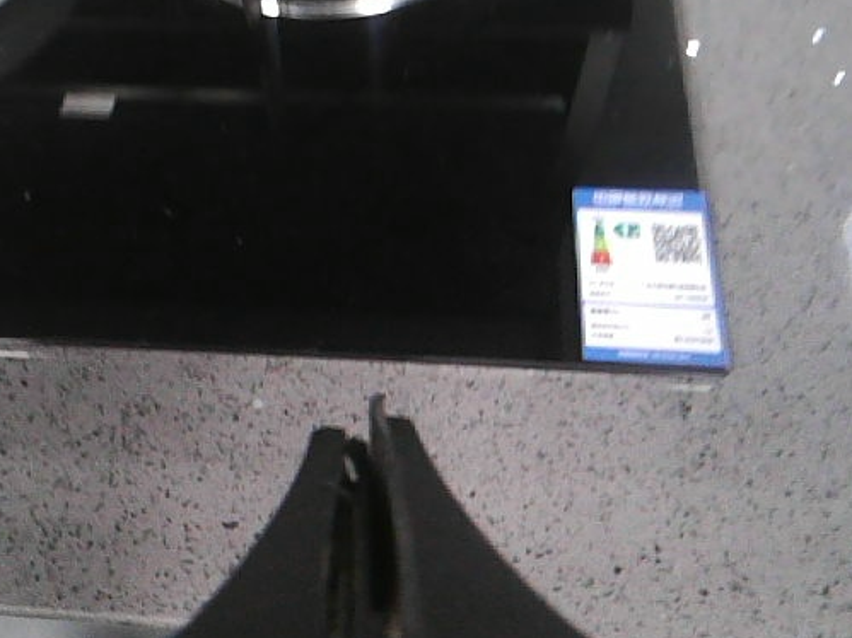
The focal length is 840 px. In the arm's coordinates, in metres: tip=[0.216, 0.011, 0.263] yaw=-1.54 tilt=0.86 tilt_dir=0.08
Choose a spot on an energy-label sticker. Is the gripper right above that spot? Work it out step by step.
Energy-label sticker: at (647, 275)
Going straight down, the gripper lands at: (402, 615)
Offset right in the picture ≈ 0.089 m
Offset up in the picture ≈ 0.107 m
Picture right, in the arm's axes = (cos(yaw), sin(yaw)) = (cos(-1.54), sin(-1.54)) = (0.031, -1.000)
Picture up, in the arm's axes = (-sin(yaw), cos(yaw)) = (1.000, 0.031)
Move = offset right · picture right + offset up · picture up = 0.089 · (0.031, -1.000) + 0.107 · (1.000, 0.031) = (0.110, -0.086) m
Target = tip + move = (0.216, 0.011) + (0.110, -0.086) = (0.326, -0.075) m
Length of the move = √(0.110² + (-0.086)²) = 0.140 m
Lined up (within 0.02 m)? 0.140 ≥ 0.02, so no
